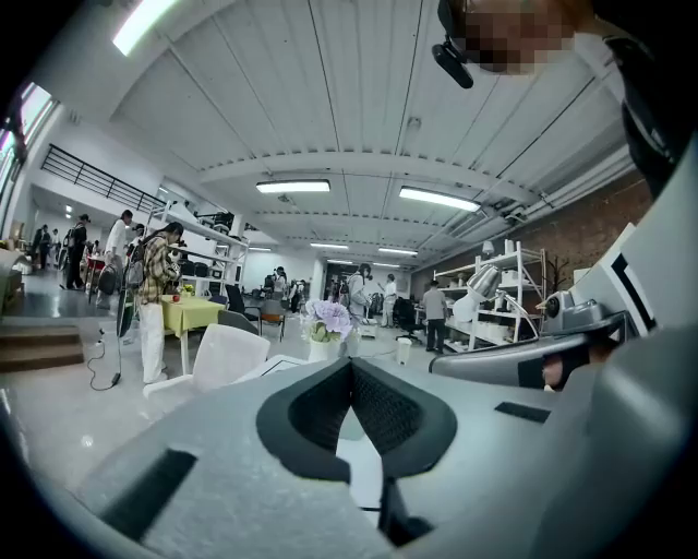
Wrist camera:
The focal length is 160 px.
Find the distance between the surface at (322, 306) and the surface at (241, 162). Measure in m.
About 2.88 m.
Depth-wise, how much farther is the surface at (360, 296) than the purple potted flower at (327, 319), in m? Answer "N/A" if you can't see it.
About 1.94 m.
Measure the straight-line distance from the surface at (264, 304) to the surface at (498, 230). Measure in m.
About 4.75 m.
